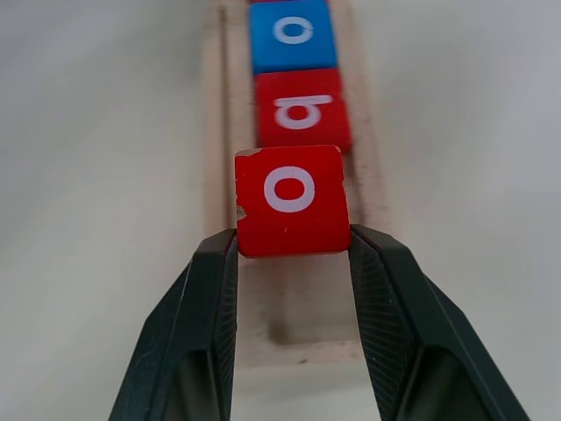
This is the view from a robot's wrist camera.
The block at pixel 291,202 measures 3 centimeters across.
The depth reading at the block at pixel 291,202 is 9 centimeters.
